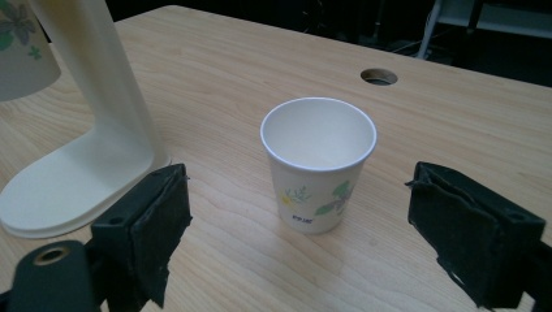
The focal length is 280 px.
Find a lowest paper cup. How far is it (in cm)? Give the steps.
Pixel: (319, 134)
Edges: (281, 215), (334, 99)
Span in pixels = sqrt((334 - 281)^2 + (215 - 99)^2) = 128 px
Actual span ≈ 9.3 cm
Distance = focal length * actual span / span in pixels = 280 * 9.3 / 128 = 20.3 cm
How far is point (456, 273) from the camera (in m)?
0.07
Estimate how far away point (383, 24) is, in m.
1.99
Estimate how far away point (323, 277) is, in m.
0.19
